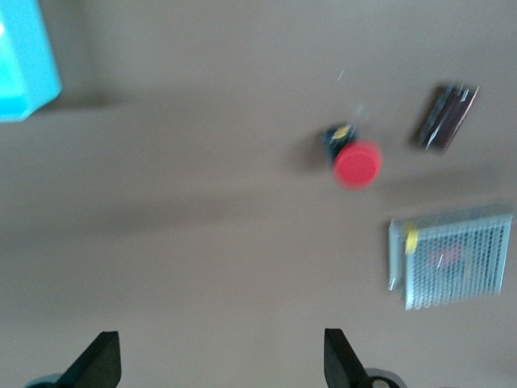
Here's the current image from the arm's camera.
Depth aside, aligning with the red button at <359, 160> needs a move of 10.6 centimetres right and 9.0 centimetres up.
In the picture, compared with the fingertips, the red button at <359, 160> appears higher.
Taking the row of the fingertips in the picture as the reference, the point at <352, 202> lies above it.
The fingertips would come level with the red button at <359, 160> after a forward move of 13.5 centimetres.
